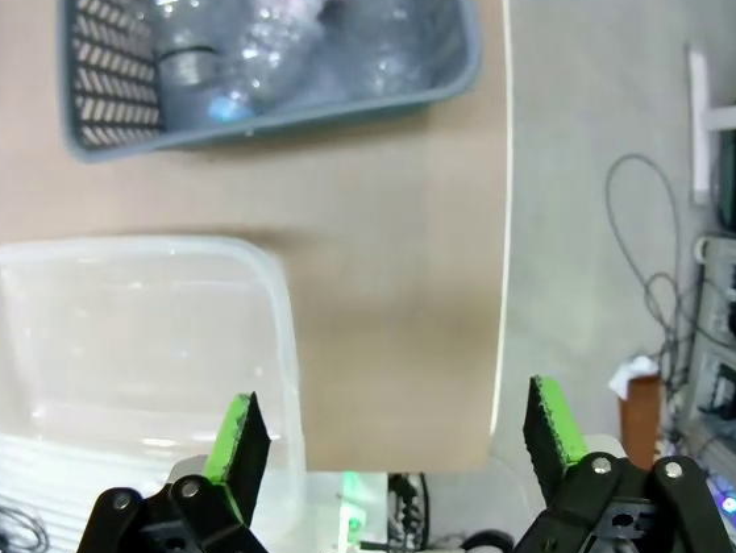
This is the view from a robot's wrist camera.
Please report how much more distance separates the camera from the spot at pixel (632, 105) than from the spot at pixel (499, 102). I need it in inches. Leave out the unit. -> 30.3
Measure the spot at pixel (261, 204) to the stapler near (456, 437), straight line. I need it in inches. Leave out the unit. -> No stapler in this image
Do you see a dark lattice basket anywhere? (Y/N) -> Y
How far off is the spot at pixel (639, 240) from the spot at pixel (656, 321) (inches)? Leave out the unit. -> 10.3
